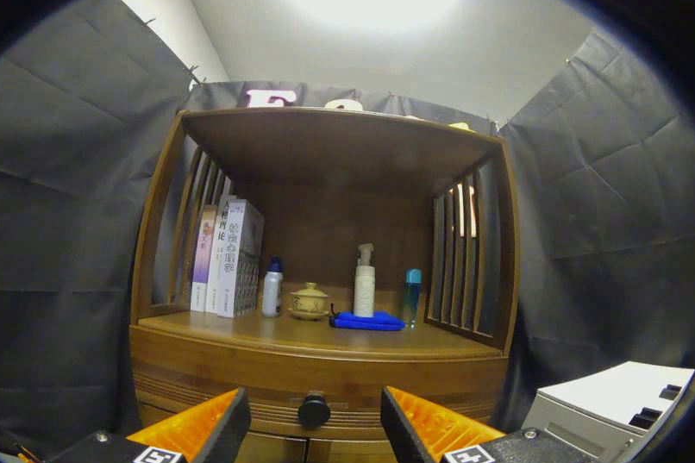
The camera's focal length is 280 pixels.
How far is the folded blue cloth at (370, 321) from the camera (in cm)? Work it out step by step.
Real size ≈ 14.6 cm
Edges: (329, 321), (403, 321)
Size in pixels = 403 - 329 = 74 px
Distance = focal length · real size / size in pixels = 280 · 14.6 / 74 = 55.2 cm
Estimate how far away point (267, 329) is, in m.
0.448
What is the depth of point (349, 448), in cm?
31.5
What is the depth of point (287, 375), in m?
0.328
